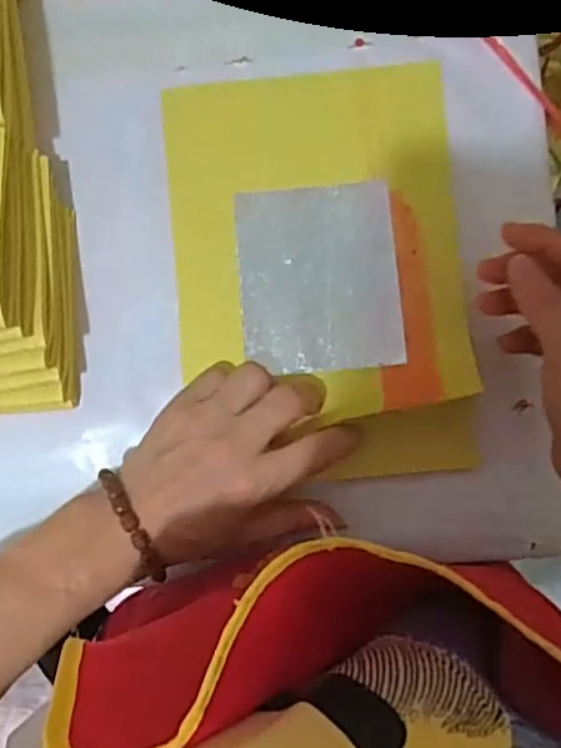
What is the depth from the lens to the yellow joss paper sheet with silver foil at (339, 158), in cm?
39.3
